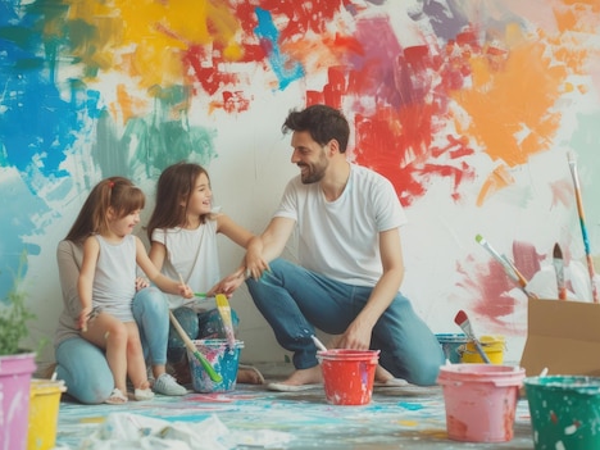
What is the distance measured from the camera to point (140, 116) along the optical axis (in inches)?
141

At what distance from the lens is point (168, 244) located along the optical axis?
3475mm

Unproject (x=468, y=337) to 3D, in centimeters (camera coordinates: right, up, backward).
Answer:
(55, -37, -307)

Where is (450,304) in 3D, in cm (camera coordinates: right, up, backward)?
(60, -32, -372)

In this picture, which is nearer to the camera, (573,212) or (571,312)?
(571,312)

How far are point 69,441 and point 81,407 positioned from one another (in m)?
0.66

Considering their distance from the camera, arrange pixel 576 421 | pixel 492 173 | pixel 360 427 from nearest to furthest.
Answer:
pixel 576 421 → pixel 360 427 → pixel 492 173

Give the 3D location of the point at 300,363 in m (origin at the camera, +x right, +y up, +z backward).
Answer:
(0.00, -0.50, -3.39)

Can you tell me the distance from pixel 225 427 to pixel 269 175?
62.5 inches

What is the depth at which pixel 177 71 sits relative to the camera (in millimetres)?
3604

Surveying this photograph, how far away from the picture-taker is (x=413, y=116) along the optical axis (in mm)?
3720

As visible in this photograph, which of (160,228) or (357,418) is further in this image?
(160,228)

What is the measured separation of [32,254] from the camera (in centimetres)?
352

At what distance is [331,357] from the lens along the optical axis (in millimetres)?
2851

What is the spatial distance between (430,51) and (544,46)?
18.3 inches

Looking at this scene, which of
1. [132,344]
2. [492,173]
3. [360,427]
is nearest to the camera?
[360,427]

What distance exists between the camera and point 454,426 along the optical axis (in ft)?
7.52

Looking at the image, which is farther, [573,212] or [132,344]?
[573,212]

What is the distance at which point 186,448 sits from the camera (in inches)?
79.1

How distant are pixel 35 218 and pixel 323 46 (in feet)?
4.28

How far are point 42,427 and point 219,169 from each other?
175cm

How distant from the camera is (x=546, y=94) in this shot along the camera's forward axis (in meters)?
3.77

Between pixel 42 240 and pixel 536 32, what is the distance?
2115mm
